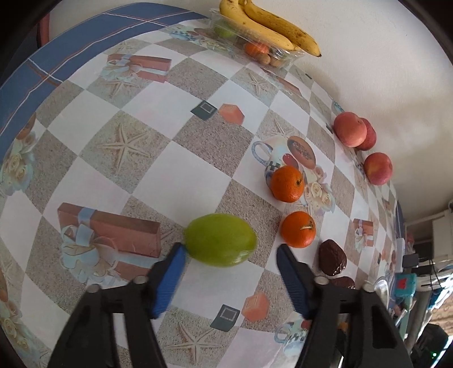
How wide is the green fruit located at 217,239 where the fingers would close on it? No need to be exact.
Answer: 49 mm or so.
I'm trying to tell which is farther from the camera, the green fruit located at 217,239 or the orange located at 297,230.
Answer: The orange is the more distant one.
